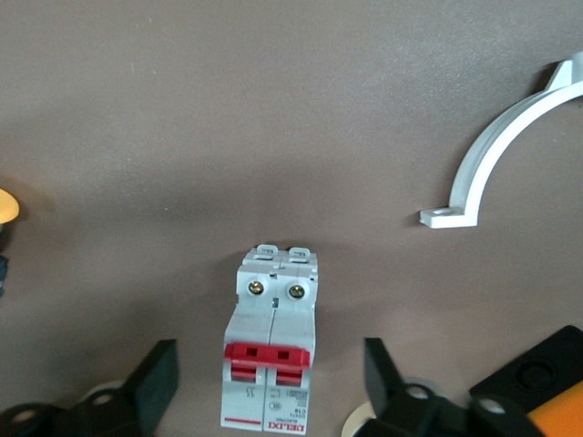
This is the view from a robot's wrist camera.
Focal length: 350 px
Distance of the point at 55,308 from the lens, in mm?
Answer:
209
From this vantage point, how far off is the point at 65,230, in mm?
Answer:
197
The point at 295,207 — depth, in mm?
Answer:
188
From where this photo was taken, how far away is the point at 477,15, in mm?
Answer:
163
